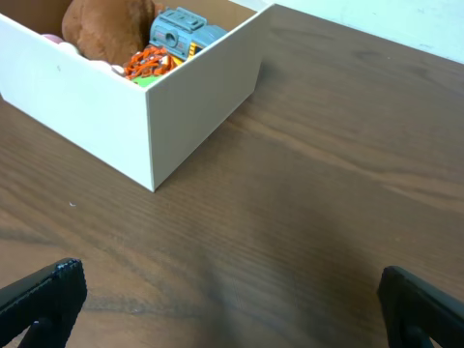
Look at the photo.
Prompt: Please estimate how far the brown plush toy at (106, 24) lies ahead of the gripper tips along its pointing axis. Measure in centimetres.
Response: 24.9 centimetres.

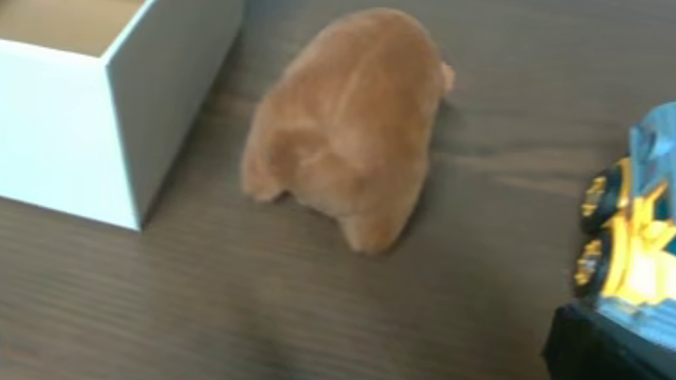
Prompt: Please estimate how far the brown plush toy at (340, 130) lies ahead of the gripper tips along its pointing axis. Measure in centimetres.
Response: 14.9 centimetres.

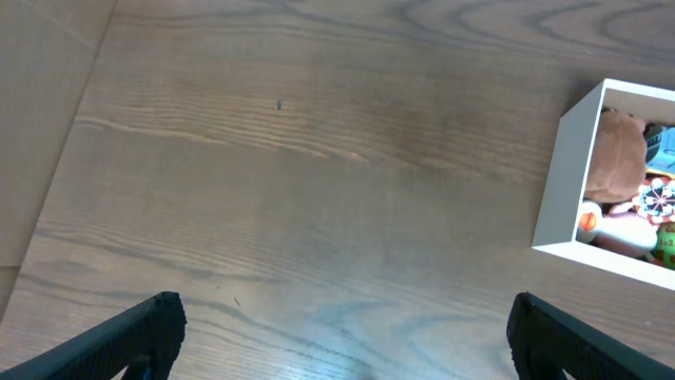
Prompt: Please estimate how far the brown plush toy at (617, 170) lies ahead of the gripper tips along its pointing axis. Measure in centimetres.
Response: 27.0 centimetres.

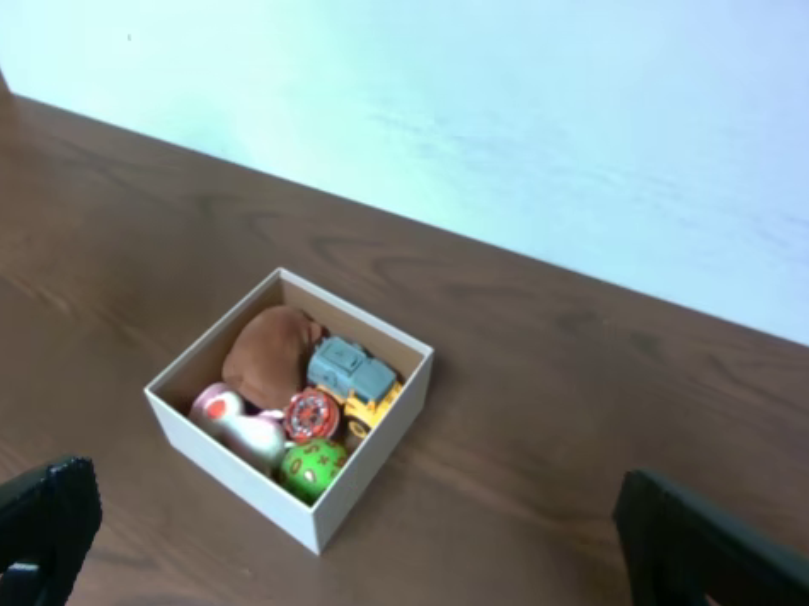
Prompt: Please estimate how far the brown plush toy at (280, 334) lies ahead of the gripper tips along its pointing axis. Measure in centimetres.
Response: 40.6 centimetres.

